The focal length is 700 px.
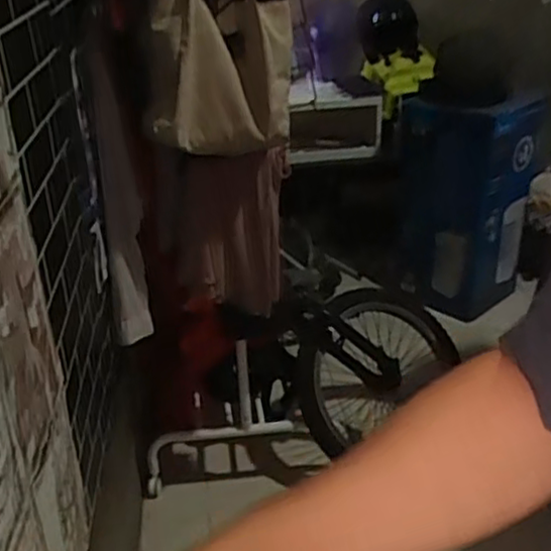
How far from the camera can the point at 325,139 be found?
253.5 cm

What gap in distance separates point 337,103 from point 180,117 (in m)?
1.511

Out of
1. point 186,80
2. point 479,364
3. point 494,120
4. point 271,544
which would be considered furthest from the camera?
point 494,120

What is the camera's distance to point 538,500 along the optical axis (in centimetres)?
43.0

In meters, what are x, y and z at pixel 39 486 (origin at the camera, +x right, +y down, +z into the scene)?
(-0.275, 0.247, 0.806)

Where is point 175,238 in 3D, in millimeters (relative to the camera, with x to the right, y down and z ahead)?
(-210, -77, 1450)

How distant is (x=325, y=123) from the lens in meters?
2.480

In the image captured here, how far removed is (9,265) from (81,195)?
433 mm

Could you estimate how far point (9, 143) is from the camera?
77.3 centimetres

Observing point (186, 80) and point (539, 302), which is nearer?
point (539, 302)

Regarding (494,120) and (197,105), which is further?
(494,120)

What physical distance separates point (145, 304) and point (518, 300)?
147.4 centimetres

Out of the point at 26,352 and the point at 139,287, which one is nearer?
the point at 26,352

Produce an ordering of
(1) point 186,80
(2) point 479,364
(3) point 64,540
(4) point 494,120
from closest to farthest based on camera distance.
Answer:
(2) point 479,364 < (3) point 64,540 < (1) point 186,80 < (4) point 494,120

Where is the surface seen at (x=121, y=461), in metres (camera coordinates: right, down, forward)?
(-0.370, 0.446, 1.671)

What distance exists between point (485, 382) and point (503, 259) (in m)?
2.111

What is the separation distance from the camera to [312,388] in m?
1.826

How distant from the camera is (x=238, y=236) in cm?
138.9

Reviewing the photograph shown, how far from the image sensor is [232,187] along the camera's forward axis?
140.9 centimetres

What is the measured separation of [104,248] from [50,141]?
39.1 cm

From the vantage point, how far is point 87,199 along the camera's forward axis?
1.184m

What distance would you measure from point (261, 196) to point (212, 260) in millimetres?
170

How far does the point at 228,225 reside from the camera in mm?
1472
